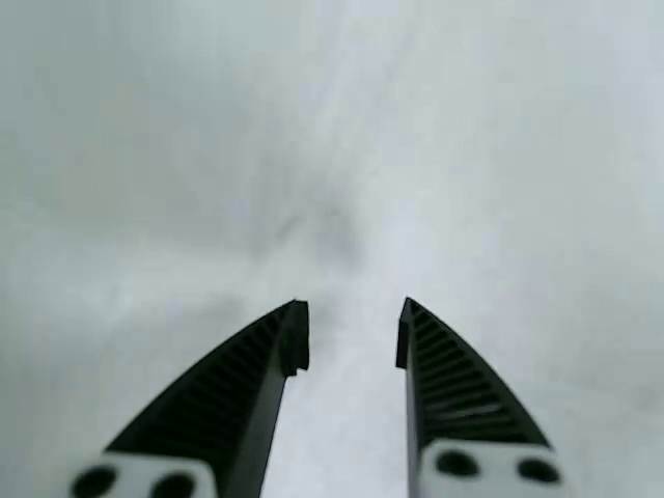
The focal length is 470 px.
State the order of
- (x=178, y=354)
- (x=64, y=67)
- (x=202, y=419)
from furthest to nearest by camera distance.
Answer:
(x=178, y=354), (x=64, y=67), (x=202, y=419)

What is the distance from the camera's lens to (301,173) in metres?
0.127

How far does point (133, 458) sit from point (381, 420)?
0.288 feet

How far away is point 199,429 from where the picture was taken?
8.7cm

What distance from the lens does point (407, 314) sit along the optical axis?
0.389 ft

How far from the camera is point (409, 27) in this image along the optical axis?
119 millimetres

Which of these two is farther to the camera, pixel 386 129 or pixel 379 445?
pixel 379 445

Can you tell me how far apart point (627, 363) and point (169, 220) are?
142mm

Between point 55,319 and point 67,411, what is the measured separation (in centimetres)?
3.0

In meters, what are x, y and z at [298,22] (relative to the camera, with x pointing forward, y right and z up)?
(0.118, -0.006, 0.055)

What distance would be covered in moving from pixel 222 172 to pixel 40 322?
69 millimetres

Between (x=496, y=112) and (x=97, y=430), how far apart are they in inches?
5.85

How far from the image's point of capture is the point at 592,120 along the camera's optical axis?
12.5cm

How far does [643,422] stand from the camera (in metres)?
0.149

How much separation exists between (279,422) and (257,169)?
77mm

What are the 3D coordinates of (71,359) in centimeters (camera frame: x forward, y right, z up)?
(14.0, -7.4, -3.4)

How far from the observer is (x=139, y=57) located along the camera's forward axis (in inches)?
4.70

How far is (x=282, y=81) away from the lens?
12.1 centimetres

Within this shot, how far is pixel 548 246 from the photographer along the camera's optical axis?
0.134 meters

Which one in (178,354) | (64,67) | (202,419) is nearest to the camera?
(202,419)

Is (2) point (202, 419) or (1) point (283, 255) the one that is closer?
(2) point (202, 419)

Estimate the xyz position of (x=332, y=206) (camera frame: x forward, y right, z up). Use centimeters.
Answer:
(13.0, 0.3, 1.0)

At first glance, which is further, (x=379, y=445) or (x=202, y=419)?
(x=379, y=445)
